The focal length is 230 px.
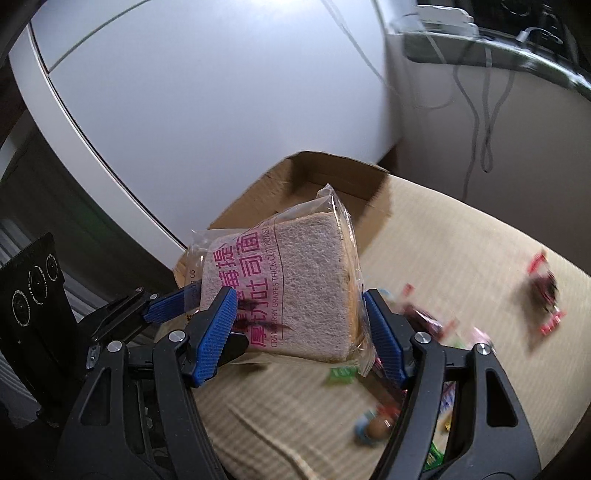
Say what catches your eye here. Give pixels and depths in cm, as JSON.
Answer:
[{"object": "striped cloth", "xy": [462, 250], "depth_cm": 21.2}, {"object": "toast pack", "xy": [295, 280], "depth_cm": 10.9}]

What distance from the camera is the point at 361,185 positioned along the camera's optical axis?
11.72 inches

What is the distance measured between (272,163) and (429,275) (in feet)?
0.93

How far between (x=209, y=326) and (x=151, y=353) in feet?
0.09

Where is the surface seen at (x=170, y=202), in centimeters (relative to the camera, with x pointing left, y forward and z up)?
(17.1, 27.2, 4.2)

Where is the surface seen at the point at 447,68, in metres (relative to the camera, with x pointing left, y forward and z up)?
(-0.334, 0.320, 0.368)

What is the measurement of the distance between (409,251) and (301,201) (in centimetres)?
17.7

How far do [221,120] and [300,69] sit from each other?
16.1 cm

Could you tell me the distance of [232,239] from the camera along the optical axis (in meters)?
0.13

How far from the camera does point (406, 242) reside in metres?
0.25

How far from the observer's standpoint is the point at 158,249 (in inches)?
10.91

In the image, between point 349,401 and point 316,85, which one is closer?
point 349,401

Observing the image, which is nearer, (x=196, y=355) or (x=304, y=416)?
(x=196, y=355)

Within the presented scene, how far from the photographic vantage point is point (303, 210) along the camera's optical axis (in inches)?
4.66

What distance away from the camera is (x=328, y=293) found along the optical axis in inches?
3.94

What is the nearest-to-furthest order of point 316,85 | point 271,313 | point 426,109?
point 271,313 < point 316,85 < point 426,109

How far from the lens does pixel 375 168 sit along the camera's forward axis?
0.833ft

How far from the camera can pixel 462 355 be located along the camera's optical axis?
0.06 metres
